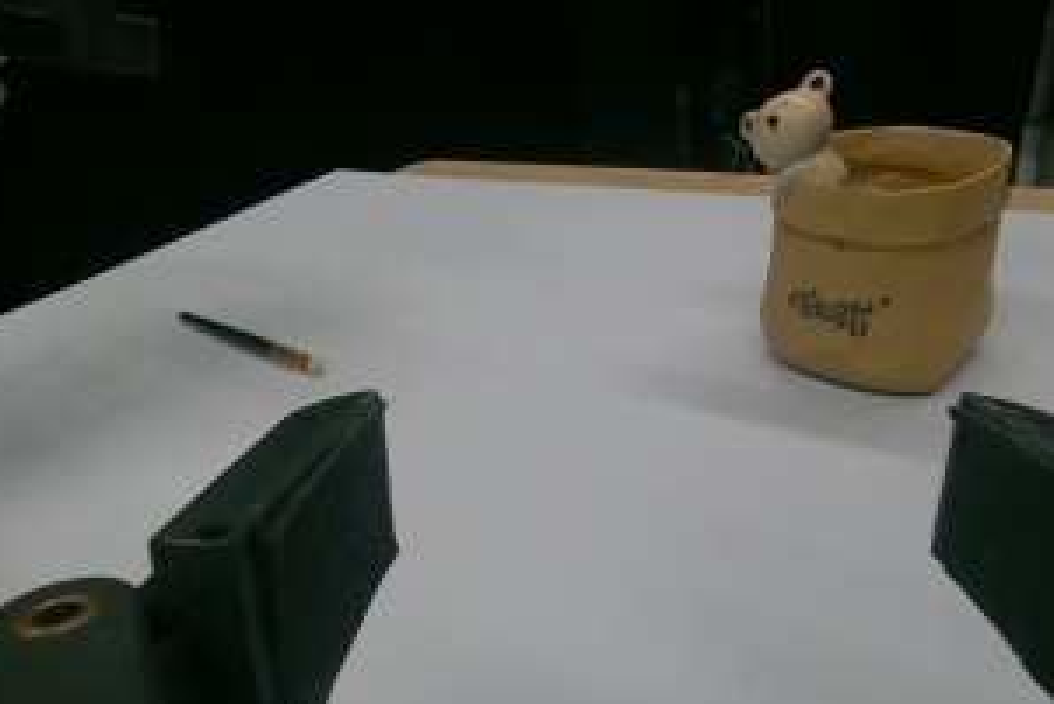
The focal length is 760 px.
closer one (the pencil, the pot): pot
